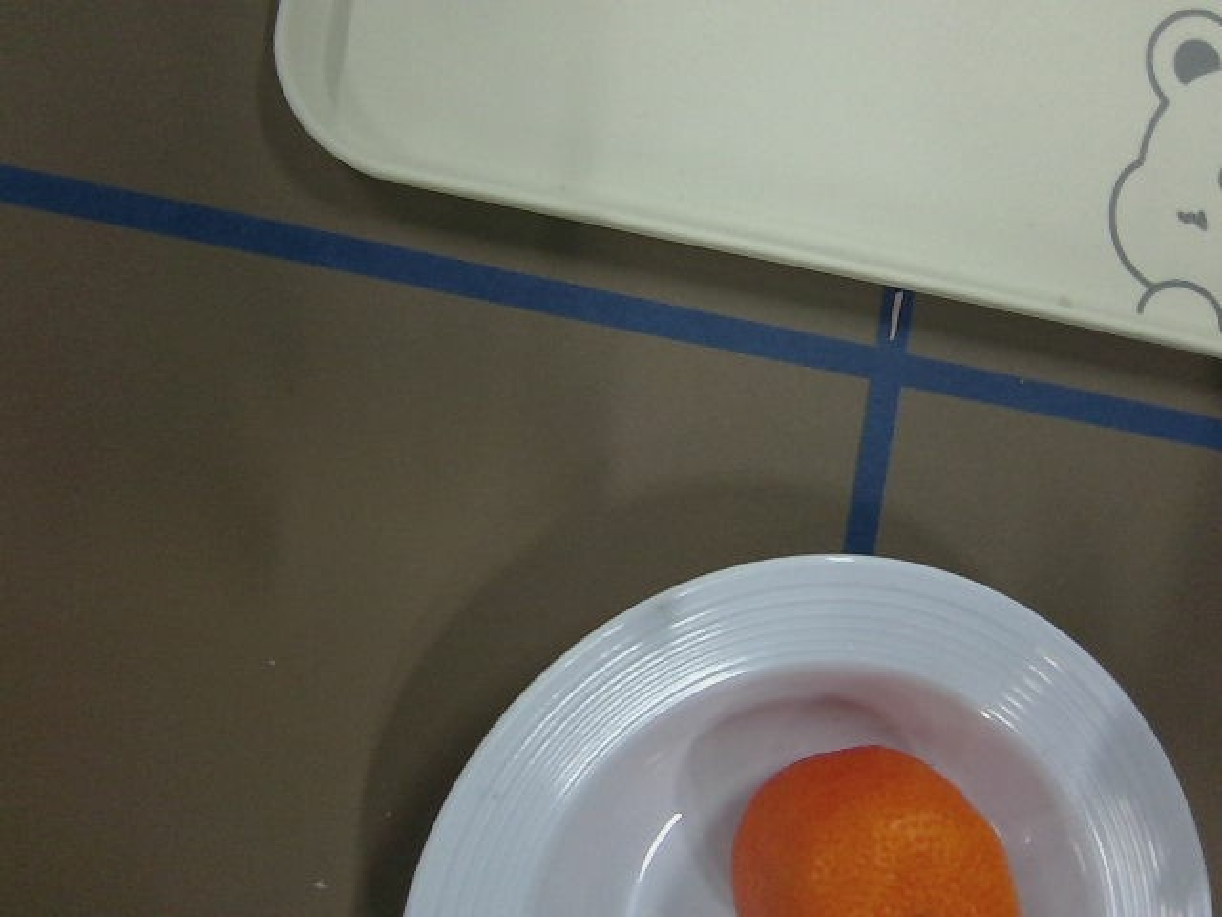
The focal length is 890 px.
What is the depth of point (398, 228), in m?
0.249
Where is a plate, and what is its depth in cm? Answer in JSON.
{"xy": [575, 726], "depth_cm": 22.2}
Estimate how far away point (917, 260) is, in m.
0.264
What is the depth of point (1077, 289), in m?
0.270
